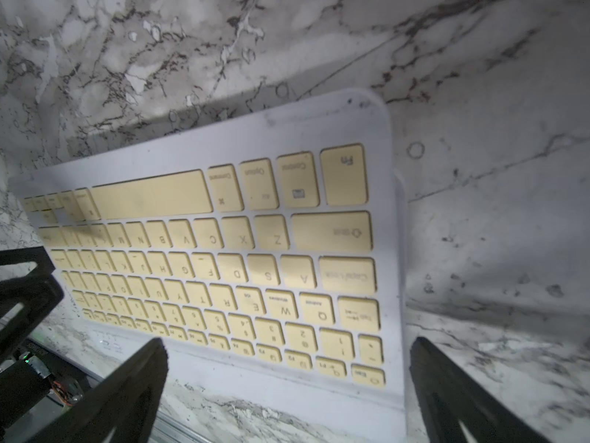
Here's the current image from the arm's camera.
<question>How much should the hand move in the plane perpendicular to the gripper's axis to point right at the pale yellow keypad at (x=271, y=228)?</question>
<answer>left by 0.8 centimetres, up by 3.9 centimetres</answer>
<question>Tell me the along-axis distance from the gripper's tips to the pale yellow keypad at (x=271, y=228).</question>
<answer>2.6 centimetres</answer>
